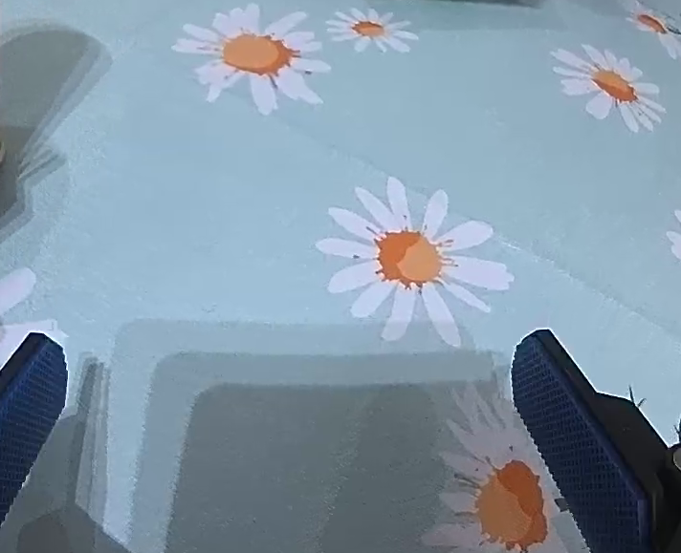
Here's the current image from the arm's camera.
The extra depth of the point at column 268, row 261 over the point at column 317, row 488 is 1.3 inches.
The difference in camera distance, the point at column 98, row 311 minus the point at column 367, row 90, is -2.6 inches.
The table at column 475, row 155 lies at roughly 7.8 inches from the camera.
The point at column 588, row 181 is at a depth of 7.9 inches.
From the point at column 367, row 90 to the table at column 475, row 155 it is 1.9 inches.
